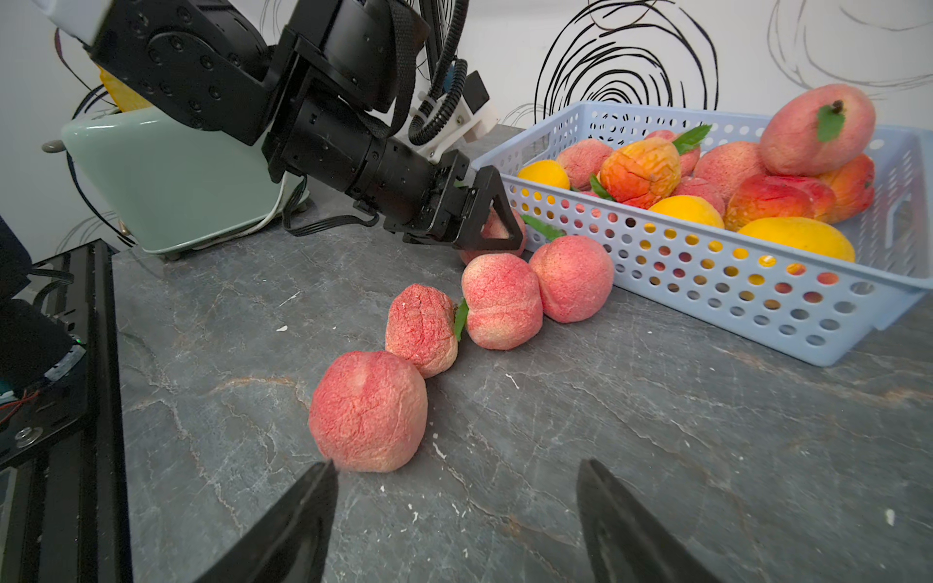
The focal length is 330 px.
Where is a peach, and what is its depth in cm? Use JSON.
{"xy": [367, 420], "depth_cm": 18.4}
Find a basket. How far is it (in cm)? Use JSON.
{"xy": [802, 302], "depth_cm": 21.5}
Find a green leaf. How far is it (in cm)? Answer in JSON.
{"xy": [688, 140], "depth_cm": 36.5}
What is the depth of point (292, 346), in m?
0.311
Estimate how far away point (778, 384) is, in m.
0.228
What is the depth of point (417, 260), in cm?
38.7
